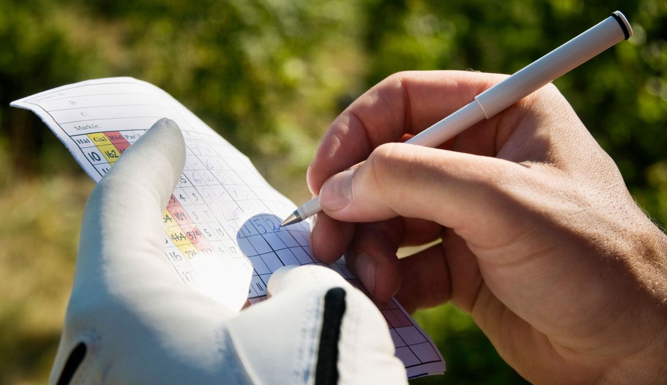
**Question:** Nearer to camera: the white pen @ (x=509, y=90), or the white golf glove?
**Answer:** white golf glove

**Question:** Estimate the true distance between the white pen @ (x=509, y=90) and the white golf glove @ (x=188, y=321). Report lengths in m. Leave out the unit.
**Answer:** 0.15

**Question:** How far do you reckon the spot at pixel (x=334, y=193) is from the spot at pixel (x=120, y=140) (m)? Leave out the unit.
**Answer:** 0.08

**Question:** What's the z-distance of the spot at pixel (x=520, y=116) from the camera (m)? Leave out the unit.
**Answer:** 0.30

